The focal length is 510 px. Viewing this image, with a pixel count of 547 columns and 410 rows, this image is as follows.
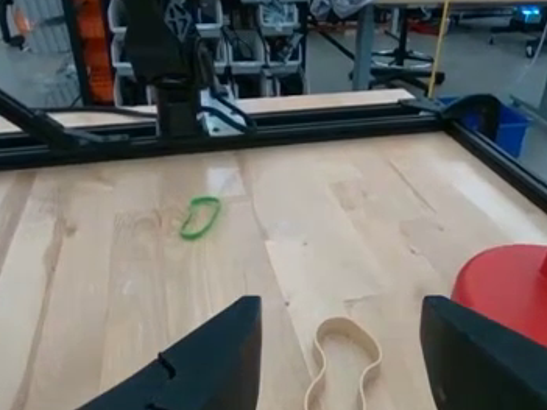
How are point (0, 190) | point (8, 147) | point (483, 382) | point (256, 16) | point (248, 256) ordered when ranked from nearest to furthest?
point (483, 382)
point (248, 256)
point (0, 190)
point (8, 147)
point (256, 16)

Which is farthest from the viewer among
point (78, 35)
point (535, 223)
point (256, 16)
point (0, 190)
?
point (78, 35)

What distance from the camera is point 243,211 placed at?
0.521m

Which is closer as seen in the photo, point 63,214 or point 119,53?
point 63,214

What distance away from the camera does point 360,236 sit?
1.579 ft

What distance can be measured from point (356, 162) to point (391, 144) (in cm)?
8.0

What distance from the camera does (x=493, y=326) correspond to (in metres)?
0.086

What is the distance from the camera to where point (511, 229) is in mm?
490

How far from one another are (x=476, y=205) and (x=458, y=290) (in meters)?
0.178

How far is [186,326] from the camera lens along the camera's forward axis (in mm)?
381

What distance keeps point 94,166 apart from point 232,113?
0.615 feet

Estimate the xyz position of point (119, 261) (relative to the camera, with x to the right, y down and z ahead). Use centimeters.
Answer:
(-13.7, 5.0, 45.0)

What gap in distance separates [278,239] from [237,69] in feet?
5.916

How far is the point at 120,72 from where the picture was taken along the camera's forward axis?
2162mm

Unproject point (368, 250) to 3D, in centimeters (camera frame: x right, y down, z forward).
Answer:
(8.9, 4.2, 46.4)

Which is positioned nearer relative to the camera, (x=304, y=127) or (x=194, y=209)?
(x=194, y=209)

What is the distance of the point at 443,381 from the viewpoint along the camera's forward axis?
9.1cm

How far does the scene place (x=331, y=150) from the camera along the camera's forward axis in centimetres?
64.6

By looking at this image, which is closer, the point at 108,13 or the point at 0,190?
the point at 0,190

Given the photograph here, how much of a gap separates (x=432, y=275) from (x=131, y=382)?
1.310 feet

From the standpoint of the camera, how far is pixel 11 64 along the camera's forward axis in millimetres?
3357

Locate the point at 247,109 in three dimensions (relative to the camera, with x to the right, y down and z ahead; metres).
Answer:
(-0.038, -0.138, 0.745)

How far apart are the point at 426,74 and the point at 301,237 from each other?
3.001m
